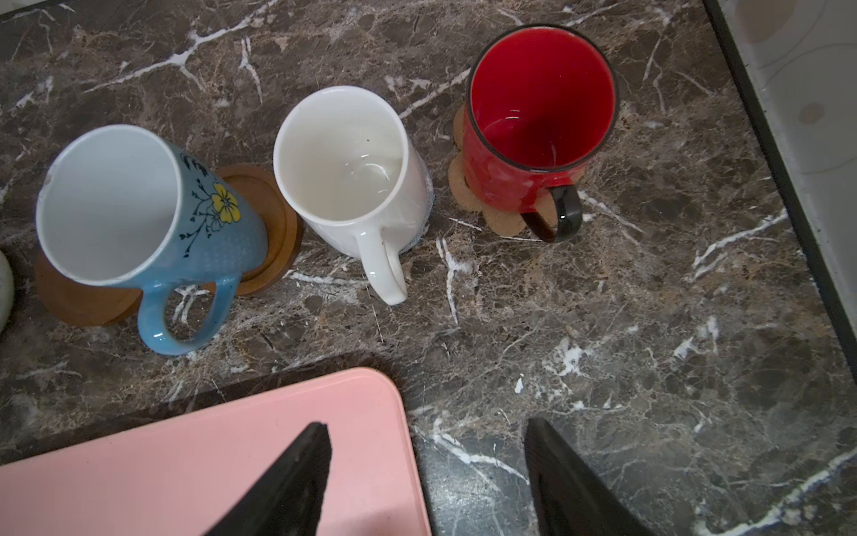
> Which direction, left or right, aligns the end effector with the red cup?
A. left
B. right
B. right
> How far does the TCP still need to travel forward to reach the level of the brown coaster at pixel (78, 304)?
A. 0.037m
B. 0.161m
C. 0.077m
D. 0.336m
B. 0.161m
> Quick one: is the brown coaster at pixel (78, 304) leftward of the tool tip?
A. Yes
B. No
A. Yes
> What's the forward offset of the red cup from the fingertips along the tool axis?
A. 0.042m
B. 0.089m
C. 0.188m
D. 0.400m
C. 0.188m
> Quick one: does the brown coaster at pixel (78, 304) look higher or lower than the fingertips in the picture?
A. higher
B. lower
A. higher
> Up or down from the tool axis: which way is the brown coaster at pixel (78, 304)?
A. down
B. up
A. down
